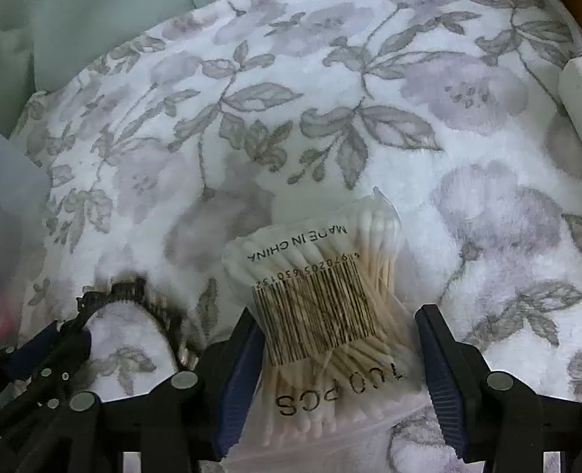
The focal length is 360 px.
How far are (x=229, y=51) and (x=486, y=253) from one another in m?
0.239

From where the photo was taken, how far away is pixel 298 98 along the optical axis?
0.692 ft

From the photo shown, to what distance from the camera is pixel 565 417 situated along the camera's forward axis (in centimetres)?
5.9

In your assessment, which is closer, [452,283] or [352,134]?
[452,283]

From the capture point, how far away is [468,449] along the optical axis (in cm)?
6.4

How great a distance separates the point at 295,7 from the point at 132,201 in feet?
0.657

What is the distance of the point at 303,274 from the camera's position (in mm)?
120

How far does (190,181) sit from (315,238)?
0.118 metres

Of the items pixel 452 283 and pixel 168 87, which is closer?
pixel 452 283

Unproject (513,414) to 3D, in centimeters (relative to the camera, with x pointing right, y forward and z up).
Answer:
(4.7, 6.1, -4.1)

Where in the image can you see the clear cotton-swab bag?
(325, 320)

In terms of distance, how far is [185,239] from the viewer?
0.200 meters

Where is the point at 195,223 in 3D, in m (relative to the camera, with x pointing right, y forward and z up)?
(-0.055, 0.202, 0.007)

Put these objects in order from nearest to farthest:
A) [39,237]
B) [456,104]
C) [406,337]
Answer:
[406,337]
[456,104]
[39,237]

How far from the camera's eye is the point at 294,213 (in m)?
0.180

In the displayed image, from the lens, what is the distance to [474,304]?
0.435 feet

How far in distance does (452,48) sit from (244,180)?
152 millimetres

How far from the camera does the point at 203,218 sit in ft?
0.658
